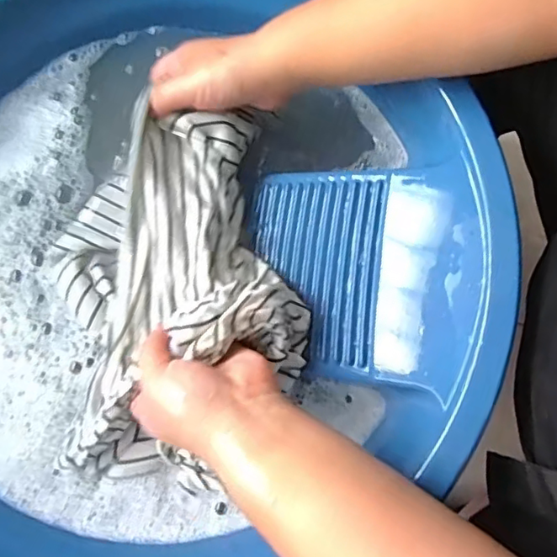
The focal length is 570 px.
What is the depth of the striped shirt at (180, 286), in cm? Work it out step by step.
Opposite edges: (190, 111), (196, 494)
Actual span ~ 27.5 cm
Span in the image = sqrt((196 - 190)**2 + (494 - 111)**2) = 383 px
Distance from the camera = focal length * actual span / span in the image = 570 * 27.5 / 383 = 40.9 cm
